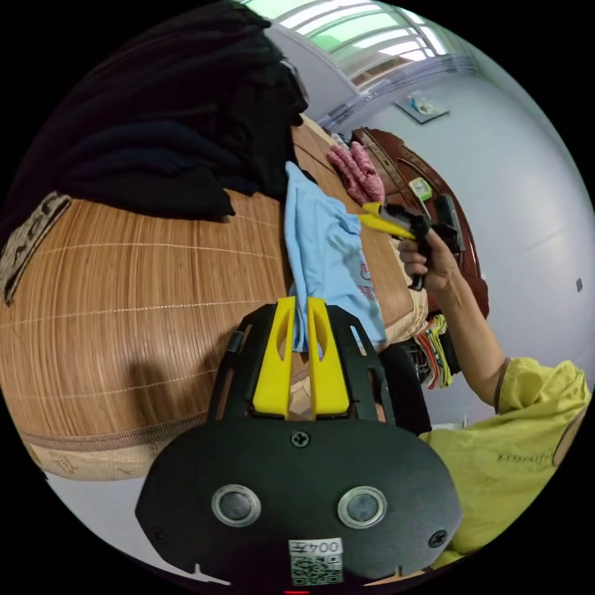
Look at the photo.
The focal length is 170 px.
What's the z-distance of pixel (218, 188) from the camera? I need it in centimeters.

Looks like 19.6 centimeters.

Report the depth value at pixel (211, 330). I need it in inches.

Somewhere near 6.7 inches.

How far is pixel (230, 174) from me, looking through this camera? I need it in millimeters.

Approximately 239 millimeters.

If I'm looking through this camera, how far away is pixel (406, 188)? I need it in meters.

Approximately 1.130 meters.

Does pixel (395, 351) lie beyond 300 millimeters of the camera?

Yes.

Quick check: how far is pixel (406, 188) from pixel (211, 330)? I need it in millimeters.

They're about 1714 millimeters apart.

